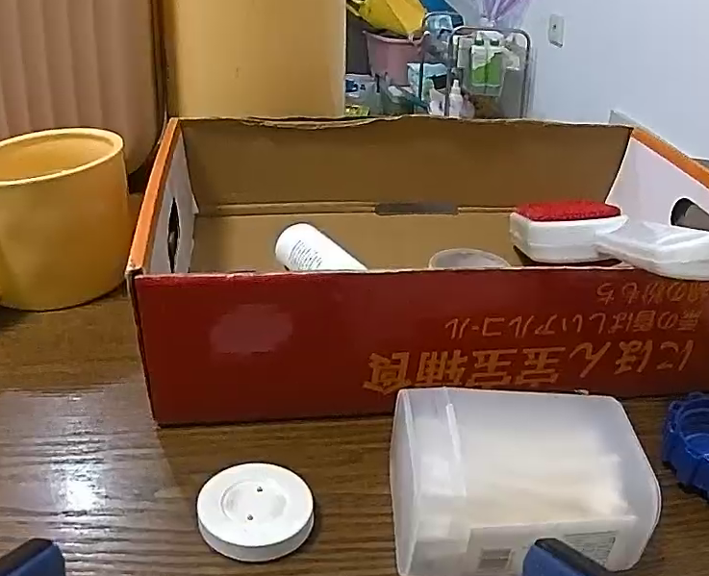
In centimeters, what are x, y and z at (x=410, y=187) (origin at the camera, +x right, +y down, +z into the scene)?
(3.9, -7.0, 49.1)

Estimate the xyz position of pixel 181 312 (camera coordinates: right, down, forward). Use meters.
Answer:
(-0.063, 0.008, 0.257)

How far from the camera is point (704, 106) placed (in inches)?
48.28

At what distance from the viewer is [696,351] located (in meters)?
0.307

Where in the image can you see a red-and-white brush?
[607,237]

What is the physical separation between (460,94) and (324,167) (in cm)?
170.6

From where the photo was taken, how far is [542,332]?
28.6cm

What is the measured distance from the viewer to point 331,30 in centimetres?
51.4

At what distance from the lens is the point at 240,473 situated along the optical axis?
0.250 metres

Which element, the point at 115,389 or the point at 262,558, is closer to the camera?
the point at 262,558

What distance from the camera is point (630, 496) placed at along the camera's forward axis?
209mm

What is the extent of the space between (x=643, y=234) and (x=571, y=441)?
107 millimetres

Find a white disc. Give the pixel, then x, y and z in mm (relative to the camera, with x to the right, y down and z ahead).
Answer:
[256,509], at (-33, 75, 236)

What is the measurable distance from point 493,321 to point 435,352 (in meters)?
0.026

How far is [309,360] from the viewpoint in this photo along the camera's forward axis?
0.904 feet

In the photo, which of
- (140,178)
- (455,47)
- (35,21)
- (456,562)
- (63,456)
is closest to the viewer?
(456,562)

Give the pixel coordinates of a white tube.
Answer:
(318,252)

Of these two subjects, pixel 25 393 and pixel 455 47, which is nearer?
pixel 25 393

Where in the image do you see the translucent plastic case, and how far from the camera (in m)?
[520,483], 0.210 m

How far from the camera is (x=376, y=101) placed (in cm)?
279.5

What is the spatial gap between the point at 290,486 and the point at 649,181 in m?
0.351
